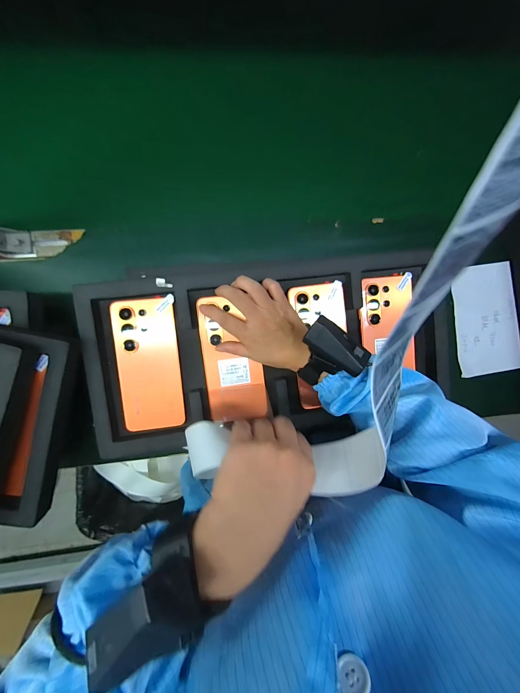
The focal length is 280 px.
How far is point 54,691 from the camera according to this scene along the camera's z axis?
0.161 metres

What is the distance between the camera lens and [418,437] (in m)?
0.252

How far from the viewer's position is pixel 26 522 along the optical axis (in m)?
0.316

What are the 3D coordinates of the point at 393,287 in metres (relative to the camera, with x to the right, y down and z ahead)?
(0.186, -0.083, 0.390)

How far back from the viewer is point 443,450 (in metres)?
0.241

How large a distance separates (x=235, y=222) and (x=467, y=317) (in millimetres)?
465

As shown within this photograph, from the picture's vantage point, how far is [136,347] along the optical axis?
0.363 m

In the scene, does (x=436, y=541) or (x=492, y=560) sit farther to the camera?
(x=436, y=541)

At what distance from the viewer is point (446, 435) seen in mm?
243

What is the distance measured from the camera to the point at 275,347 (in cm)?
34.5

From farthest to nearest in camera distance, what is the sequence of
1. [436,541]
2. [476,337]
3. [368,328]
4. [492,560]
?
[476,337] > [368,328] > [436,541] > [492,560]

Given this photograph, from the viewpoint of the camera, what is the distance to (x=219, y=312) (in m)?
0.336

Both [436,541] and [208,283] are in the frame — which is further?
[208,283]

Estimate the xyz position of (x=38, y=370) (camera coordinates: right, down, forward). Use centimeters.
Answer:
(-25.4, 2.8, 32.1)

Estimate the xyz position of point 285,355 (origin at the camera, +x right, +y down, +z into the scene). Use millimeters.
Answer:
(31, 11, 346)

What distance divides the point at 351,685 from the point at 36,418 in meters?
0.364

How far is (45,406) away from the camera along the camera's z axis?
31.8 centimetres

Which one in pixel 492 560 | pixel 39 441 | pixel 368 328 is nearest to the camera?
pixel 492 560

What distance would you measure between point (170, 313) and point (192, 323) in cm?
3.2

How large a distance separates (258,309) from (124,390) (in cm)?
20.5

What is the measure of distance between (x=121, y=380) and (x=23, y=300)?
14.8 centimetres

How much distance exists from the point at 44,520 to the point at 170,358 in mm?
1515
